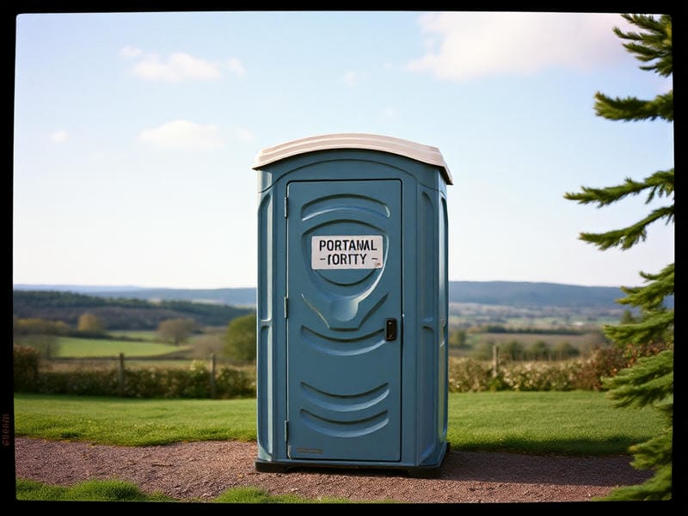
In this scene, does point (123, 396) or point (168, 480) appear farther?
point (123, 396)

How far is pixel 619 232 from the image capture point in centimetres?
538

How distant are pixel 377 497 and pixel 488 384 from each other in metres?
7.86

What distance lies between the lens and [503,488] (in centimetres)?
558

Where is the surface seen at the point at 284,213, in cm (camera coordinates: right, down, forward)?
(-48, -35, 589)

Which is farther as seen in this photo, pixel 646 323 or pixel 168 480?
pixel 168 480

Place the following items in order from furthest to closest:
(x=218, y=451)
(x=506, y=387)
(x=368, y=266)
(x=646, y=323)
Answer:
(x=506, y=387) → (x=218, y=451) → (x=368, y=266) → (x=646, y=323)

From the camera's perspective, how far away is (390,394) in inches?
227

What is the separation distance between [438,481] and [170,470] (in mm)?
2258

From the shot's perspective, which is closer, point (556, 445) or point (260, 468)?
point (260, 468)

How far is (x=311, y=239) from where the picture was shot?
5.87m

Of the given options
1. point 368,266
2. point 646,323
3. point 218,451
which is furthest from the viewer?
point 218,451

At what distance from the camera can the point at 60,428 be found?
8.24 meters

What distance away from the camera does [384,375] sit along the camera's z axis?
18.9ft

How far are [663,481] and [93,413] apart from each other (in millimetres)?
7924

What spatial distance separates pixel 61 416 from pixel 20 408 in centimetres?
217

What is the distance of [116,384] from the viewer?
13578 mm

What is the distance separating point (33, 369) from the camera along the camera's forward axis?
13.8 metres

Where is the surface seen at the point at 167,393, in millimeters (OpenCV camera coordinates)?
(-3211, 2461, 13477)

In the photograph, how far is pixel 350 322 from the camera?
5793 millimetres

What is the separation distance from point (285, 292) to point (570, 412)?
204 inches

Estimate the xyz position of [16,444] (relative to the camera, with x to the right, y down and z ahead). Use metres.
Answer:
(-3.34, 1.90, 7.56)

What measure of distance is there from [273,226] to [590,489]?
3.17 m
